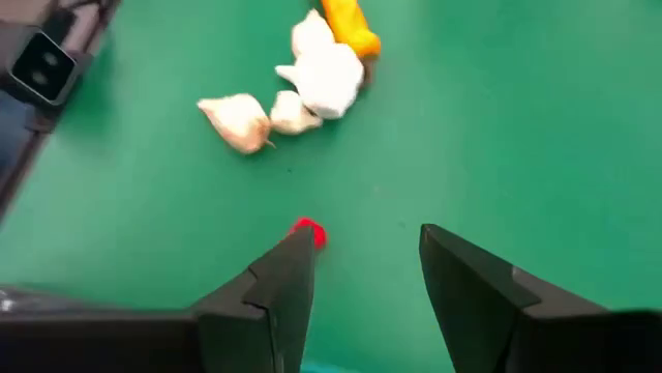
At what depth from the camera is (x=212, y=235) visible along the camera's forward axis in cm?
25.2

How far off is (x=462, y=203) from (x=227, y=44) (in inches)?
10.08

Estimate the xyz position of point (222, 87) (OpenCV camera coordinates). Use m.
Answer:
(-0.095, -0.090, 0.299)

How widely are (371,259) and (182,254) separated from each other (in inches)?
5.50

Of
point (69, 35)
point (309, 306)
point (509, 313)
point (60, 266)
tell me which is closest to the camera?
point (509, 313)

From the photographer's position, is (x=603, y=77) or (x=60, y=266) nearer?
(x=60, y=266)

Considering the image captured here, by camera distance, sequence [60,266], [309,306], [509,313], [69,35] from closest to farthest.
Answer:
[509,313] < [309,306] < [60,266] < [69,35]

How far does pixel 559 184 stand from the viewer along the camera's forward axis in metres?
0.273

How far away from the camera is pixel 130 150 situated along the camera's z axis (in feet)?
0.905

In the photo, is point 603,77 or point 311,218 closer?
point 311,218

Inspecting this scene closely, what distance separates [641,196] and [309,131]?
278 millimetres

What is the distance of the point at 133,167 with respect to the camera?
27.1cm

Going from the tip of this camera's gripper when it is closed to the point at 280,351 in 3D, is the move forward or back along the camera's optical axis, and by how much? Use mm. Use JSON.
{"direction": "back", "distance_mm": 43}

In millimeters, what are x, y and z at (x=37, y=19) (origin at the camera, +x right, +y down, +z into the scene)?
(-230, -133, 263)

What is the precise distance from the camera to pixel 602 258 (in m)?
0.253

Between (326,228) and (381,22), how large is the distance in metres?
0.213

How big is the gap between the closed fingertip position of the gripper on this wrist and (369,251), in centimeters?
14.5

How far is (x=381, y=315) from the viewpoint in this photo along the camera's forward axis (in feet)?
0.772

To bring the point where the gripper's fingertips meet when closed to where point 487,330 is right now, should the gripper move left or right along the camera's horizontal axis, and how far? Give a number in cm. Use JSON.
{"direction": "right", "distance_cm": 2.2}

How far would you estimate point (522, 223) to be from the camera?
0.857 feet

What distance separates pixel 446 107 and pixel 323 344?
0.219m

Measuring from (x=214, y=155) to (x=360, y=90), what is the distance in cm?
13.9

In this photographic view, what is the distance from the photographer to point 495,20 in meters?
0.332

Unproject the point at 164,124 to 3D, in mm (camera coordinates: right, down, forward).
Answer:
(-140, -54, 285)

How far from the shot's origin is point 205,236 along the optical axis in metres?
0.251

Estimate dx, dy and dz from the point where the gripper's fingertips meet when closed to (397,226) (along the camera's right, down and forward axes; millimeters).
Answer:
(42, 11, 148)

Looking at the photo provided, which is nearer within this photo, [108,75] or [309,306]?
[309,306]
